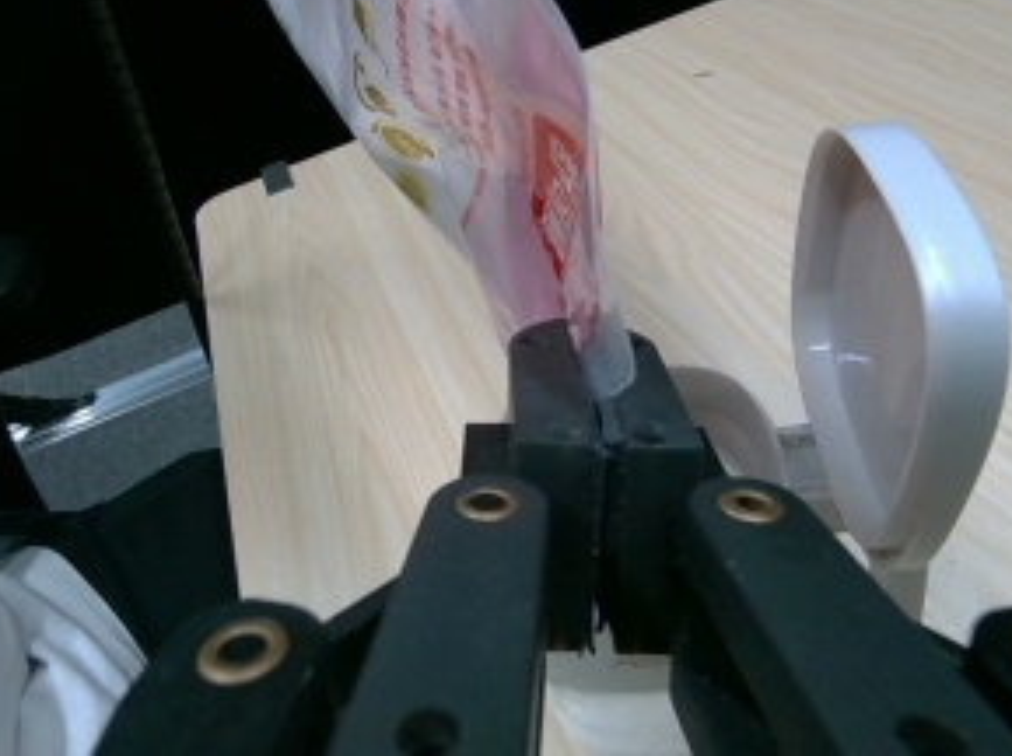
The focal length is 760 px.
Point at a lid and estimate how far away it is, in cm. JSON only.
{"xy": [905, 481], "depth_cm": 12.5}
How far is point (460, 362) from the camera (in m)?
0.39
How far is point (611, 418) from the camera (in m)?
0.09
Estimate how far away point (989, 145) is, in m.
0.42
